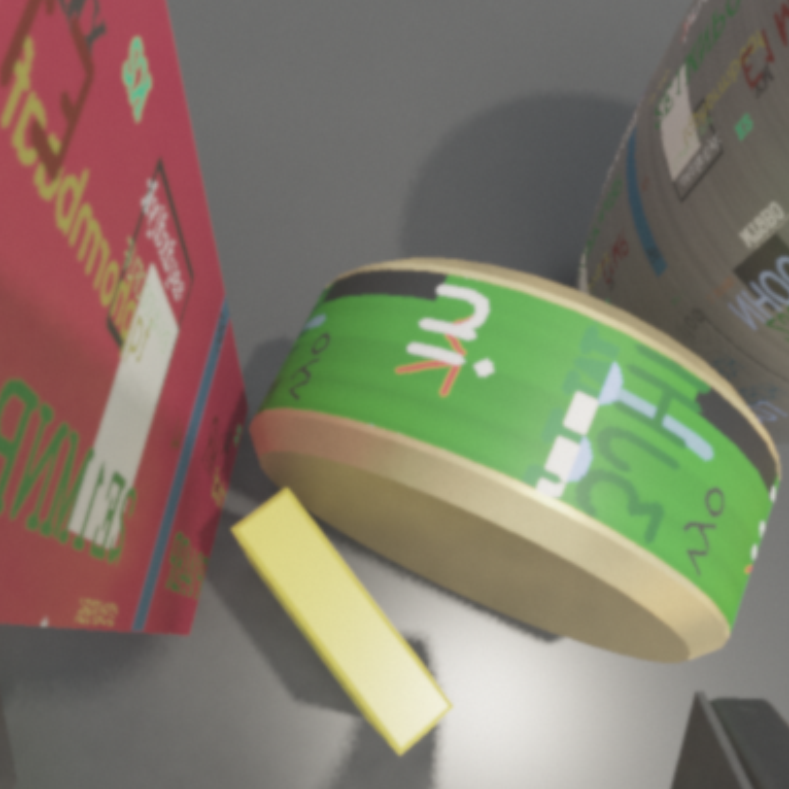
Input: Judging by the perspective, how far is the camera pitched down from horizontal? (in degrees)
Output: 72°
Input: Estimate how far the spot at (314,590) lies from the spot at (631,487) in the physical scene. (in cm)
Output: 4.8 centimetres
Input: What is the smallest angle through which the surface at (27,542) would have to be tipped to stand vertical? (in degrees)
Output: 0°
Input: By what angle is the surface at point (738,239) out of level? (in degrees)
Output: 88°
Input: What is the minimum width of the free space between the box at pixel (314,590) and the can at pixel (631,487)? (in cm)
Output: 0.4 centimetres
